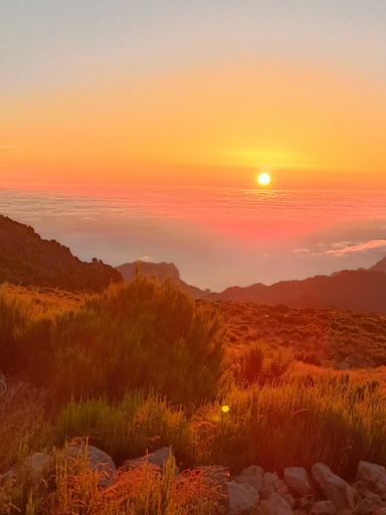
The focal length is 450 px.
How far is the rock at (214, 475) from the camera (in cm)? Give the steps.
Endpoints: (201, 474), (228, 474)
Physical size ~ 26.3 cm
Apparent size = 228 - 201 = 27 px
Depth = focal length * physical size / apparent size = 450 * 26.3 / 27 = 438.3 cm
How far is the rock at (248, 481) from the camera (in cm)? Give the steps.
Endpoints: (235, 477), (261, 489)
Physical size ~ 28.4 cm
Apparent size = sqrt((261 - 235)**2 + (489 - 477)**2) = 29 px
Depth = focal length * physical size / apparent size = 450 * 28.4 / 29 = 440.7 cm
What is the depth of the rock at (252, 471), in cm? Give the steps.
Endpoints: (241, 471), (264, 471)
Physical size ~ 25.1 cm
Apparent size = 264 - 241 = 23 px
Depth = focal length * physical size / apparent size = 450 * 25.1 / 23 = 491.1 cm
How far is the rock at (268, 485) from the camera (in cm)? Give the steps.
Endpoints: (269, 472), (266, 498)
Physical size ~ 26.6 cm
Apparent size = sqrt((269 - 266)**2 + (498 - 472)**2) = 26 px
Depth = focal length * physical size / apparent size = 450 * 26.6 / 26 = 460.4 cm
